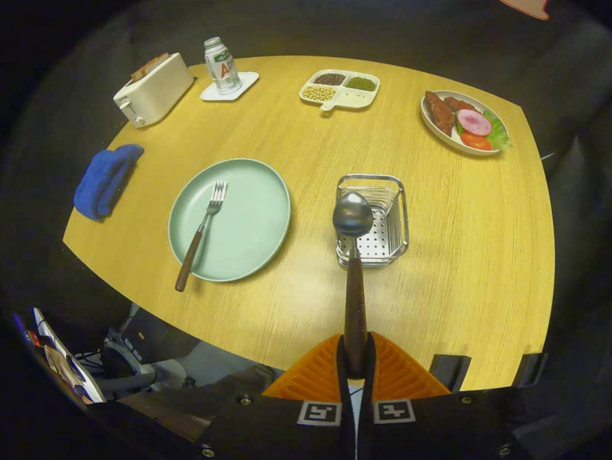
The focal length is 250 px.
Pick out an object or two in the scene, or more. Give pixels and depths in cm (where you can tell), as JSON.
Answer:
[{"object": "green plate", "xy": [240, 230], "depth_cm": 38.0}, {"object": "wire cutlery holder", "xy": [382, 218]}, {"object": "wooden table", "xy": [466, 260], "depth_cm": 30.8}, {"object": "fork", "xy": [200, 233], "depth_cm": 36.4}, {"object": "spoon", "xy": [353, 260]}]

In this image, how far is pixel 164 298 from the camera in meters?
0.363

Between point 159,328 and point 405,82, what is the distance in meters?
1.571

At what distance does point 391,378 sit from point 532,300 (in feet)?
1.256

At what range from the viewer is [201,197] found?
41.1cm

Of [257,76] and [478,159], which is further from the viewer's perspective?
[257,76]

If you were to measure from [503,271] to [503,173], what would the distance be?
8.90 inches

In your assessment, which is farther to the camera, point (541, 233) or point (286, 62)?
point (286, 62)

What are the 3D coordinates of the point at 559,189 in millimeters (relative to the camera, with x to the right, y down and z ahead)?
(773, -165, 445)

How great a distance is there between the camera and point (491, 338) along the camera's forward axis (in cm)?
25.4

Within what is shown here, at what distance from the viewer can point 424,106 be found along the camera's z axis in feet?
1.334

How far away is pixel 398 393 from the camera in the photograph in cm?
6.8

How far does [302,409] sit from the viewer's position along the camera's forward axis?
2.36 inches

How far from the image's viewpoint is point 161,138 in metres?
0.522

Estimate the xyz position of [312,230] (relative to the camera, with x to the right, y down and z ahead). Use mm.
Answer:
(10, 1, 366)

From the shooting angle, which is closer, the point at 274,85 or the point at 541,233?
the point at 541,233

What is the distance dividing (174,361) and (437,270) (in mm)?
1378

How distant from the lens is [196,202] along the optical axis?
1.339ft
